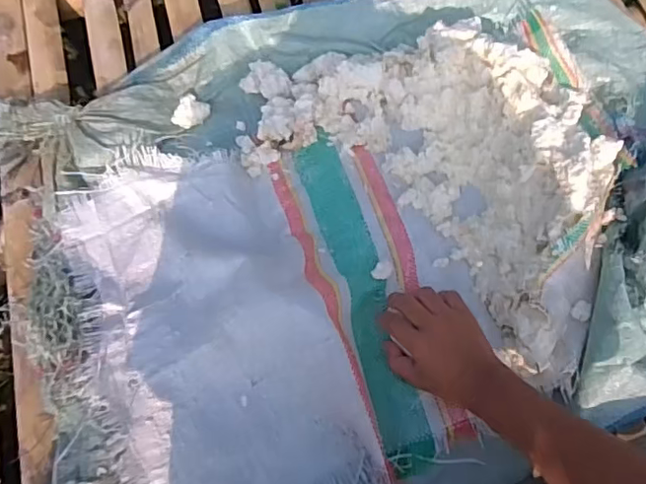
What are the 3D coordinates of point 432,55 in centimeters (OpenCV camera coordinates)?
(14.9, -25.2, 73.9)

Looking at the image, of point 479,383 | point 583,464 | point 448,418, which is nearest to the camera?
point 583,464

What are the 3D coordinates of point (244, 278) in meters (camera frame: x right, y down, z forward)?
(-0.088, 0.042, 0.643)

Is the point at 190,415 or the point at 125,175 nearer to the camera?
the point at 190,415

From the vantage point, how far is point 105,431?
0.60 meters

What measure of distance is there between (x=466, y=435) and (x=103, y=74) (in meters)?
0.69

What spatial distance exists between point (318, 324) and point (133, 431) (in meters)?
0.22

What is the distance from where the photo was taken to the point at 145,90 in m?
0.79

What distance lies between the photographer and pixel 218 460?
615mm

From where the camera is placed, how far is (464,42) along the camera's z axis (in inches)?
28.18

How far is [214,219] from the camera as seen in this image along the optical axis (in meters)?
0.71

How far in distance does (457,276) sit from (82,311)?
44.0cm

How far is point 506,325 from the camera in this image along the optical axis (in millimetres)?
642

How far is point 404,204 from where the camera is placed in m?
0.72

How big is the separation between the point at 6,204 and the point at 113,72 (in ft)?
0.77

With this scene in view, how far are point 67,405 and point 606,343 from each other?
584 mm

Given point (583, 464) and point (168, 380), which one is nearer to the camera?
point (583, 464)

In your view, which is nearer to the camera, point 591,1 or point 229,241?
point 229,241

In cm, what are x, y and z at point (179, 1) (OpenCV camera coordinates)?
(-21.6, -36.9, 87.8)

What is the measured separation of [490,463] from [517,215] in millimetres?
291

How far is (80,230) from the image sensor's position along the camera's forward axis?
706 mm

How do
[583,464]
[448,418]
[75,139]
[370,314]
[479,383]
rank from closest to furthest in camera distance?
[583,464] < [479,383] < [448,418] < [370,314] < [75,139]

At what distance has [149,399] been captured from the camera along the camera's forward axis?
2.063 feet
